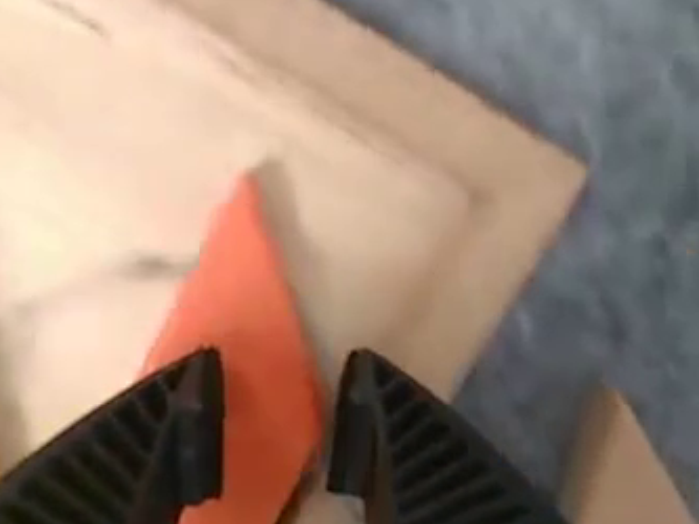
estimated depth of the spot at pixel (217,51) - 12.3 cm
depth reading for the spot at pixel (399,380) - 11.8 cm
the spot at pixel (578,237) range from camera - 13.6 cm
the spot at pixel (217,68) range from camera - 12.3 cm
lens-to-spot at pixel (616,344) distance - 14.0 cm
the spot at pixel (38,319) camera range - 12.6 cm
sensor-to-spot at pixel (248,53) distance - 11.9 cm
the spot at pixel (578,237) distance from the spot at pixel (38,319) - 7.6 cm
